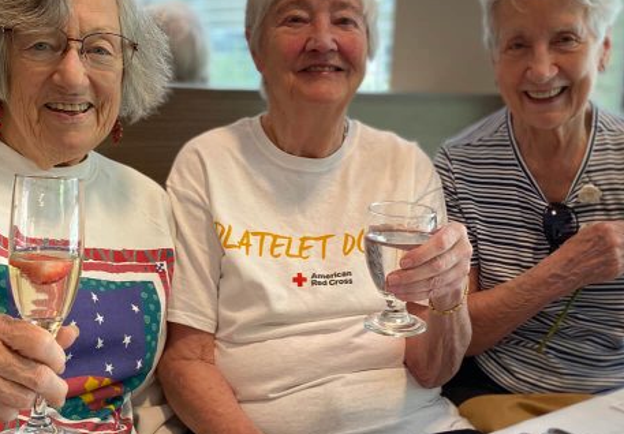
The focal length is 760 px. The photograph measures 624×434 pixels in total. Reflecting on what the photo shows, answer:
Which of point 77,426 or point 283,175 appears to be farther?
point 283,175

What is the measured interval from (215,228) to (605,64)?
3.27ft

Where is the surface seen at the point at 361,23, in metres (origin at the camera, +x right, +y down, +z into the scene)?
(0.10, -0.39, 1.53)

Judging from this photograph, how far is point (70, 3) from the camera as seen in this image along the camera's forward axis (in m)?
1.17

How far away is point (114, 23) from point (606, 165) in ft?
3.56

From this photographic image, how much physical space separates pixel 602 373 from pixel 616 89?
5.34ft

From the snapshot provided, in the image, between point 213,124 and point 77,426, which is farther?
point 213,124

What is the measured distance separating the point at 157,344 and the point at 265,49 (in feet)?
2.04

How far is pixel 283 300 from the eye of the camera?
1387 mm

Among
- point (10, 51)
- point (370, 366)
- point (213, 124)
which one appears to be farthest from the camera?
point (213, 124)

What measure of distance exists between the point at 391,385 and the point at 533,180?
589mm

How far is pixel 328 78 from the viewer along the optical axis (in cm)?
148

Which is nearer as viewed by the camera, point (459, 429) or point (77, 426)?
point (77, 426)

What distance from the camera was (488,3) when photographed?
1.72 metres

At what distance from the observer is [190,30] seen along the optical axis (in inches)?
102

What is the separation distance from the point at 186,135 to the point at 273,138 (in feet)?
1.64

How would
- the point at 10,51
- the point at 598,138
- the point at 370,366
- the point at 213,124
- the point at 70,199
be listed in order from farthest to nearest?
the point at 213,124 → the point at 598,138 → the point at 370,366 → the point at 10,51 → the point at 70,199

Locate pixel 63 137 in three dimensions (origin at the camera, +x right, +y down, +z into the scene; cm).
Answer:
(-38, -12, 119)

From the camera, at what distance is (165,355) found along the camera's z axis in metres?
1.38

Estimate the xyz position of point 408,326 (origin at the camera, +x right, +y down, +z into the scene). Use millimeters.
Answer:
(135, 154, 1044)

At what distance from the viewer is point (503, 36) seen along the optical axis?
1673 millimetres

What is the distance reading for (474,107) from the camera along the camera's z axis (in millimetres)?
2836

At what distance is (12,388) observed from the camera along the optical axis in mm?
800
